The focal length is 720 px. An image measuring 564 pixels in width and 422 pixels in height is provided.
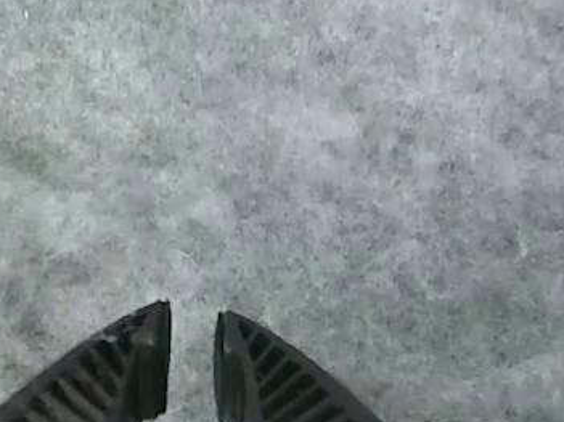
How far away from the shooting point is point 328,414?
107 millimetres

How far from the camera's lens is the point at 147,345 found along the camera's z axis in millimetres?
116

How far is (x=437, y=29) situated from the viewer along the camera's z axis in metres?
0.190

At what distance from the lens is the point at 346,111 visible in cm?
18.9

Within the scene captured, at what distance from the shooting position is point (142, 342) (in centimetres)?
11.6

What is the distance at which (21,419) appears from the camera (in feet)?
0.328

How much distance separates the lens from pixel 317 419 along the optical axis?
0.105 m
